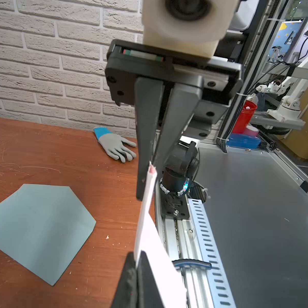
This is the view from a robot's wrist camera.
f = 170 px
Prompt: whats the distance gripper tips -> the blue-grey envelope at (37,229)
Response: Estimated at 35.1 cm.

